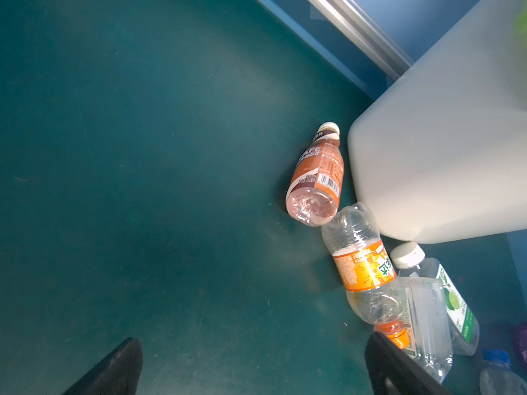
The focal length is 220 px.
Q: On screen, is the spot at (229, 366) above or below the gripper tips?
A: below
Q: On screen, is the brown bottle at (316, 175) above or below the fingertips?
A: above
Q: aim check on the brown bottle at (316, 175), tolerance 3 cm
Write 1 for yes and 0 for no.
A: 0
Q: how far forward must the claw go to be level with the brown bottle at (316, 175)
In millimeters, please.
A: 159 mm
